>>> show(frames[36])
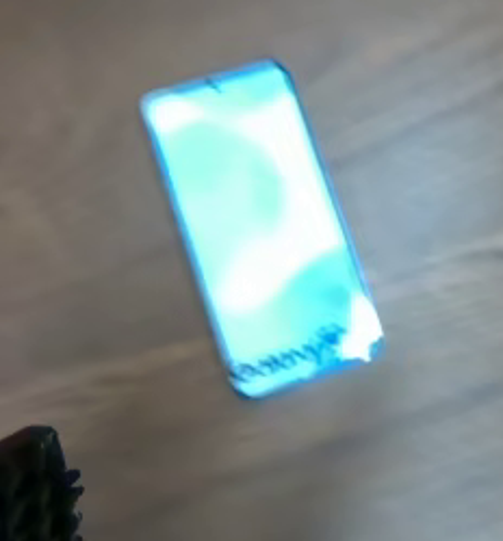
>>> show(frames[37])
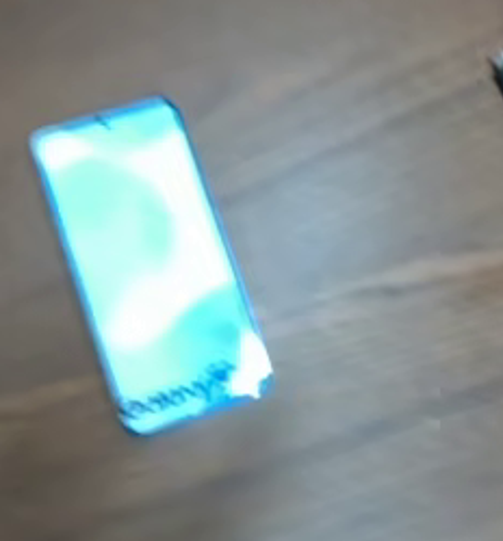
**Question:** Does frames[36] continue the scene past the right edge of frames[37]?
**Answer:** no

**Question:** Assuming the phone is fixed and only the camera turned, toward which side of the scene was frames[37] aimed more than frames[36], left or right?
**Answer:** right

